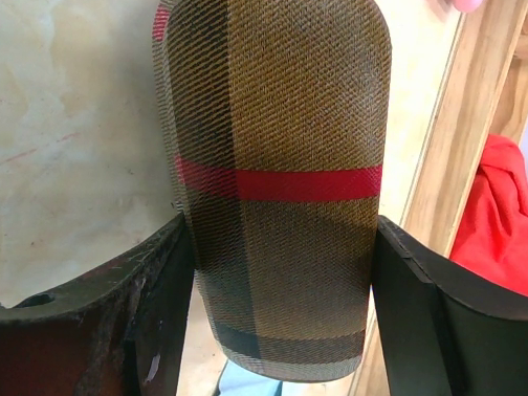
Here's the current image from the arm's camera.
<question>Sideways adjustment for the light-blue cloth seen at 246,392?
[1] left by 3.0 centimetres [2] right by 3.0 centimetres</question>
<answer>[1]</answer>
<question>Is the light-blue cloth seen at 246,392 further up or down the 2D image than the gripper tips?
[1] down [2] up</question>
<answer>[1]</answer>
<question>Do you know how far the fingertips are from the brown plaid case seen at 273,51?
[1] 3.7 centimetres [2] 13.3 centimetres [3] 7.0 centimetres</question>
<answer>[3]</answer>
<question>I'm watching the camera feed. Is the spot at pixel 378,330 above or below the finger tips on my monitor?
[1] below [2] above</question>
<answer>[1]</answer>
